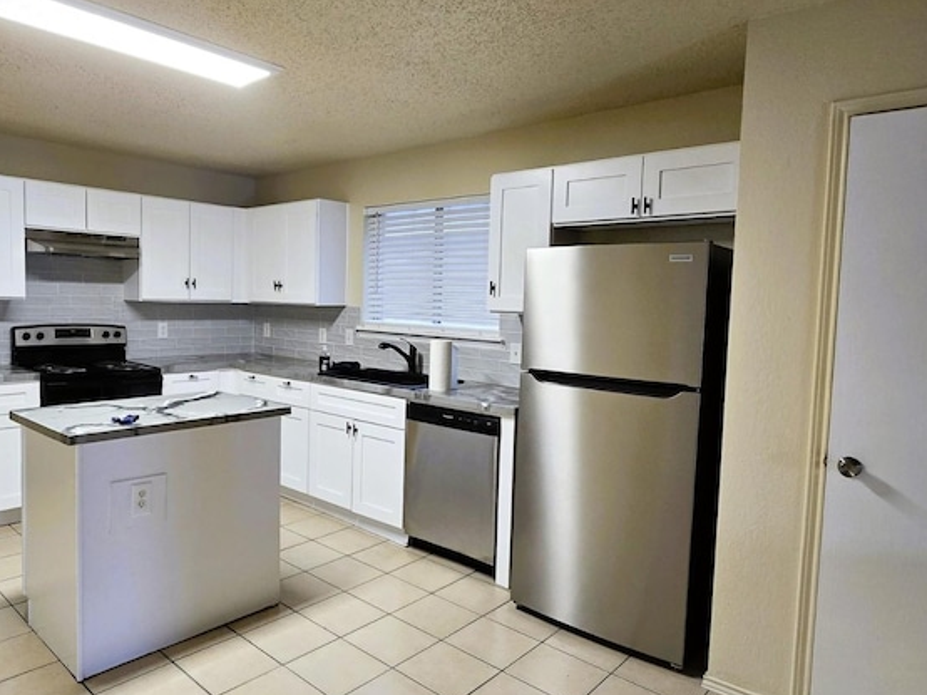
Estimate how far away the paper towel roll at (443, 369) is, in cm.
370.9
